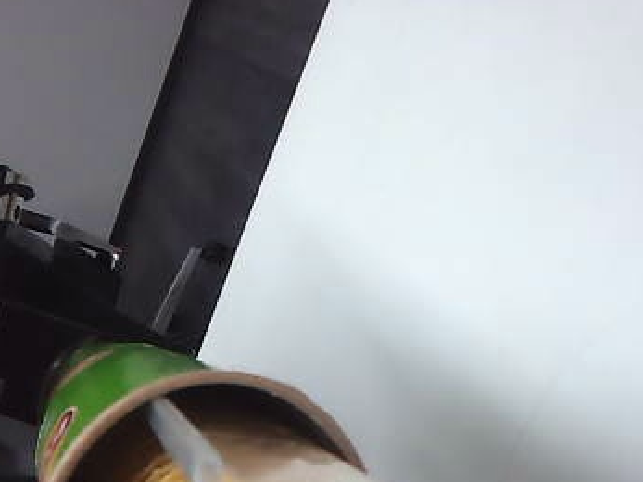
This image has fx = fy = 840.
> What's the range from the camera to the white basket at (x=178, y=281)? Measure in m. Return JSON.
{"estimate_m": null}
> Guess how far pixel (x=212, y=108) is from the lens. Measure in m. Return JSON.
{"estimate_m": 2.80}
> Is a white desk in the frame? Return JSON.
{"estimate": true}
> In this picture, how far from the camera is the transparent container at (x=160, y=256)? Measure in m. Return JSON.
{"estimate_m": null}
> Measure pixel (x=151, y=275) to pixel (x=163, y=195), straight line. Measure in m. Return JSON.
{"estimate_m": 0.31}
